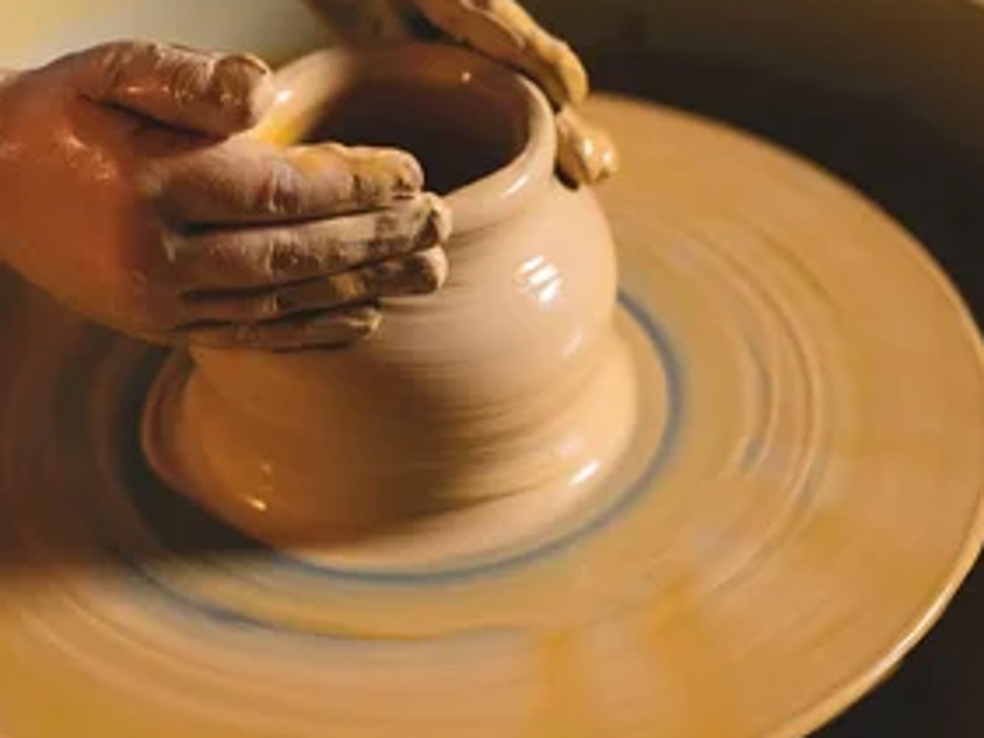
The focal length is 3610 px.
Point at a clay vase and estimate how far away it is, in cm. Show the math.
Pixel: (432, 362)
Edge pixels: (341, 547), (527, 82)
Apparent size = sqrt((527 - 341)^2 + (547 - 82)^2) = 501 px
Physical size: about 12.5 cm
Depth = focal length * physical size / apparent size = 3610 * 12.5 / 501 = 90.1 cm
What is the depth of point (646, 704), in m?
0.857
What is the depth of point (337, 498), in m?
0.900
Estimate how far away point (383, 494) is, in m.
0.899
